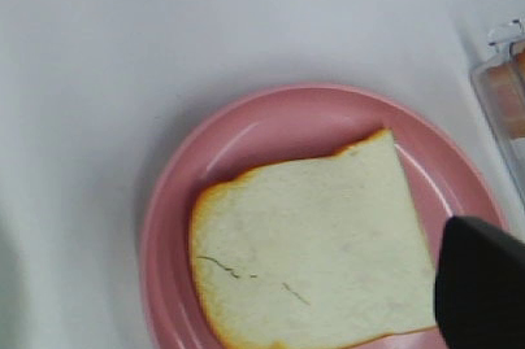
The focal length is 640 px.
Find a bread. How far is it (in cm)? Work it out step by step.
Position in the image: (311, 261)
Opposite edges: (196, 291), (419, 224)
Size in the image = √((419 − 196)² + (291 − 224)²) = 233 px
Real size ≈ 12.9 cm
Distance = focal length × real size ÷ size in the image = 640 × 12.9 ÷ 233 = 35.4 cm
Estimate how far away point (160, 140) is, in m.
0.378
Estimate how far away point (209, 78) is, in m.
0.389
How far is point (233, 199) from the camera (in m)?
0.351
